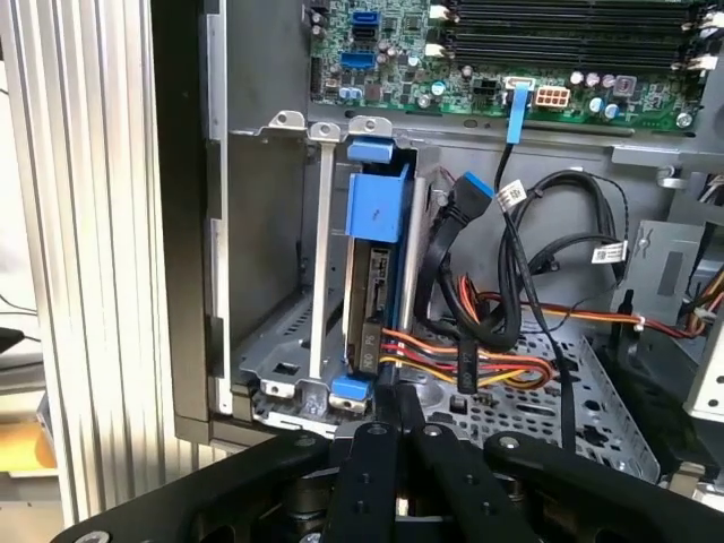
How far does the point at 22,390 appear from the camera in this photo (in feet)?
1.992

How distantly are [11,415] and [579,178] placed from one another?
30.15 inches

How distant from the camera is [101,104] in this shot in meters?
0.382

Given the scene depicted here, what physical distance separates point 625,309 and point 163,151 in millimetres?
266

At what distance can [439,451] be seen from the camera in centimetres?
10.3

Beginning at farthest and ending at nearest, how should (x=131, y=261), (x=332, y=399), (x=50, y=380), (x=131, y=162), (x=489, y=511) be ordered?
1. (x=50, y=380)
2. (x=131, y=261)
3. (x=131, y=162)
4. (x=332, y=399)
5. (x=489, y=511)

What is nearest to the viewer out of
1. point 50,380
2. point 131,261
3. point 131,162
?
point 131,162

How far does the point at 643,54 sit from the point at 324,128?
0.213m

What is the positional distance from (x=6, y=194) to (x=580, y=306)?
0.662m

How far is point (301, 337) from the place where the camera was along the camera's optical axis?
26.4cm

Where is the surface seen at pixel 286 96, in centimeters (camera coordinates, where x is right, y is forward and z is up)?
(-4.8, 28.1, 11.3)

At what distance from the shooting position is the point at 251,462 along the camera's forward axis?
101 mm

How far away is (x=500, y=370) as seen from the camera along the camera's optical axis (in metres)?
0.201

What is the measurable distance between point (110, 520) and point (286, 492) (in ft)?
0.122

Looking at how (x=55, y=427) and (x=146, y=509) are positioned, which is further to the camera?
(x=55, y=427)

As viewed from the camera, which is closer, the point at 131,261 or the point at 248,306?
the point at 248,306

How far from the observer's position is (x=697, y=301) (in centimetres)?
25.4

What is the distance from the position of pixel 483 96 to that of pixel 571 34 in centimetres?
6.1

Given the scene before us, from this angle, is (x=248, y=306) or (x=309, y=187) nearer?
(x=248, y=306)

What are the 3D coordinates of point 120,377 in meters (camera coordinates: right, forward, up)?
(-0.254, 0.465, -0.106)

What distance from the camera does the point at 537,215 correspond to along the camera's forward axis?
32.2 cm

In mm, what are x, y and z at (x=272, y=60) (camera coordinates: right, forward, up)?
(-52, 253, 123)

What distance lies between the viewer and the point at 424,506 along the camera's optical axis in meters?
0.106
